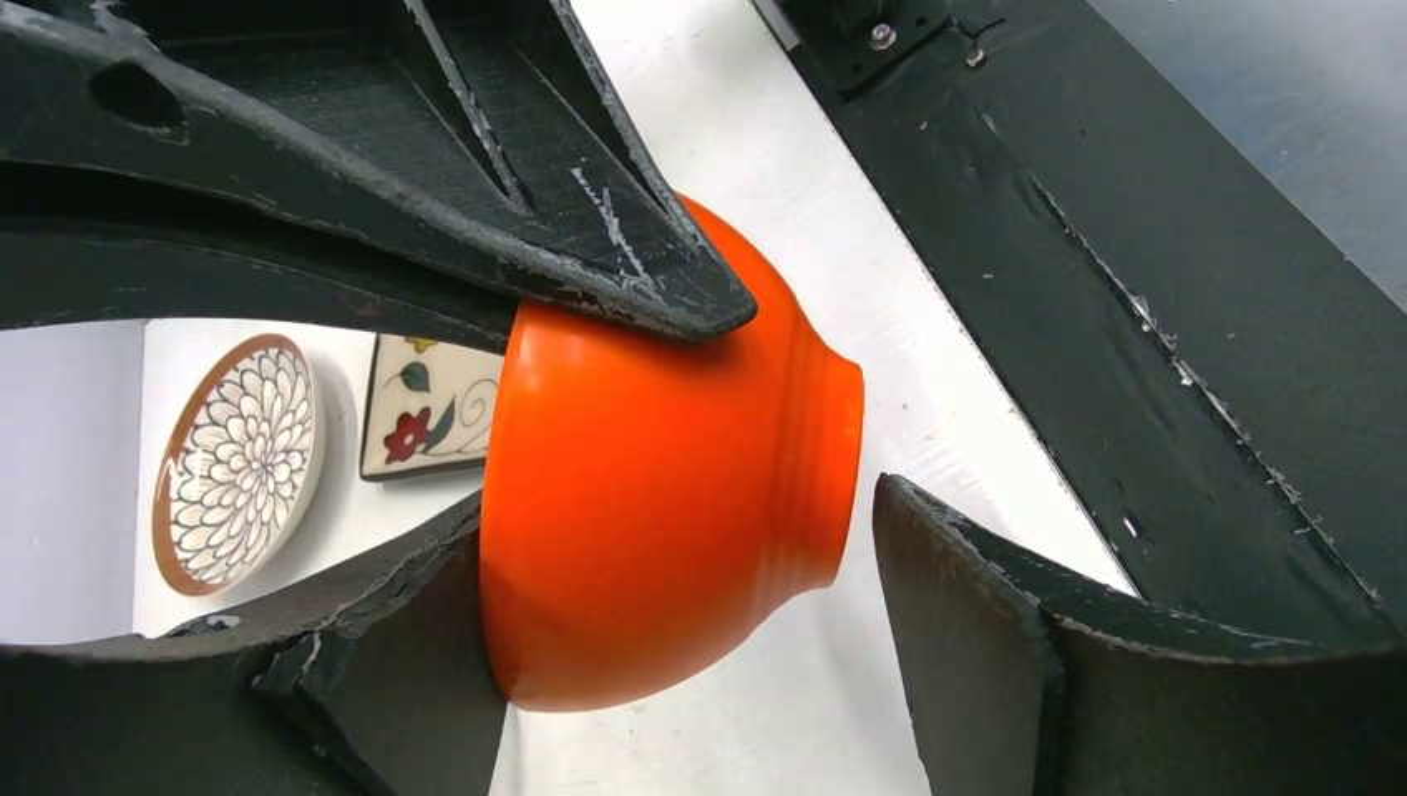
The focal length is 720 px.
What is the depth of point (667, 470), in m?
0.11
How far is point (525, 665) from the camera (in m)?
0.12
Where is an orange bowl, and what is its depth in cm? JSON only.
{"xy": [676, 451], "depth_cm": 11.2}
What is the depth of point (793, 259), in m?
0.39
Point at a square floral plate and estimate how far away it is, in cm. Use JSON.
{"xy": [432, 390], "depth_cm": 48.2}
